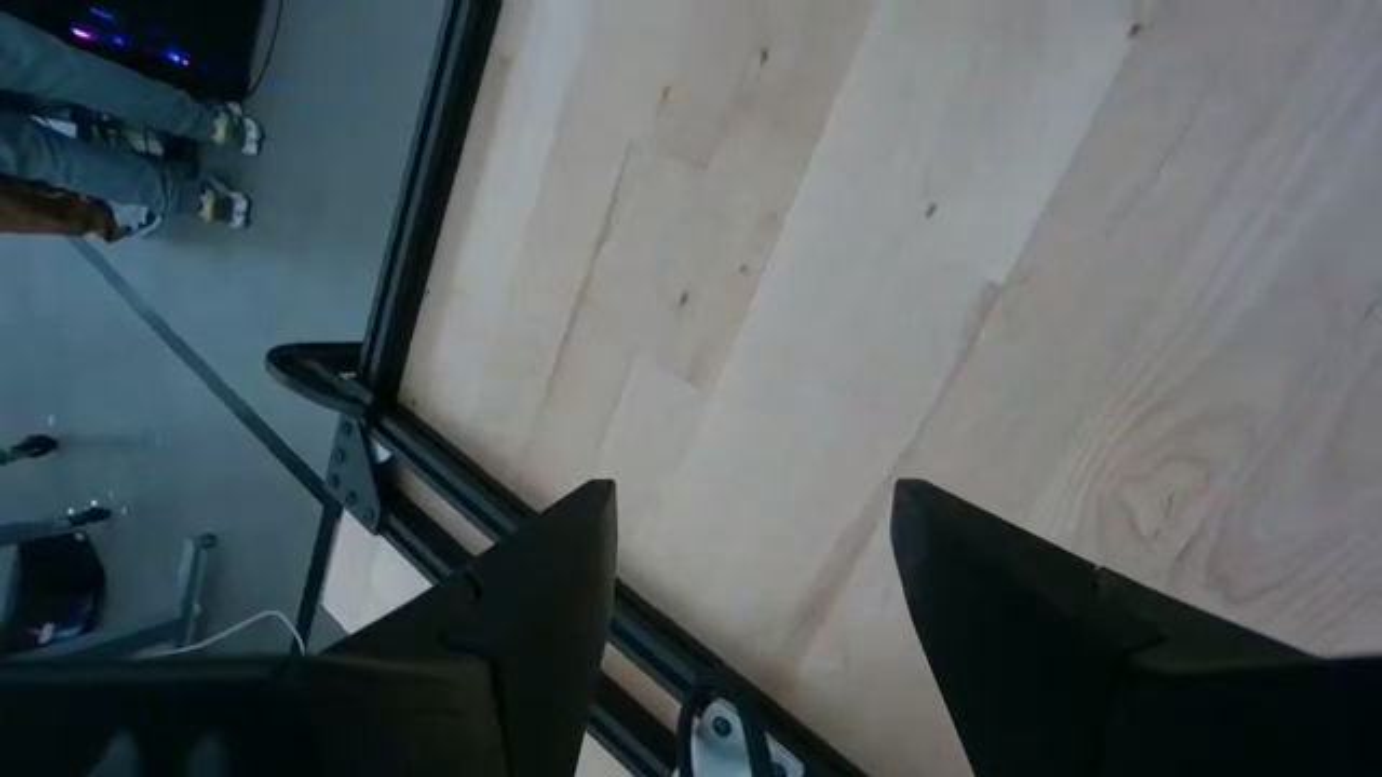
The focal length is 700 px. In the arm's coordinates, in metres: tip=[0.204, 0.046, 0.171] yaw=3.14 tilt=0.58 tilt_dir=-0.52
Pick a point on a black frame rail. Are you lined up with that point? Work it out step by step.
Black frame rail: at (342, 374)
Where the gripper would land: (962, 411)
Gap right in the image ≈ -0.377 m
Gap up in the image ≈ 0.009 m
Image right, in the arm's axes = (cos(yaw), sin(yaw)) = (cos(3.14), sin(3.14)) = (-1.000, 0.002)
Image up, in the arm's axes = (-sin(yaw), cos(yaw)) = (-0.002, -1.000)
Move = gap right × image right + gap up × image up = -0.377 × (-1.000, 0.002) + 0.009 × (-0.002, -1.000) = (0.377, -0.010) m
Goal = tip + move = (0.204, 0.046) + (0.377, -0.010) = (0.581, 0.036) m
Distance to move = √(0.377² + (-0.010)²) = 0.377 m
Lined up (within 0.02 m)? 0.377 ≥ 0.02, so no
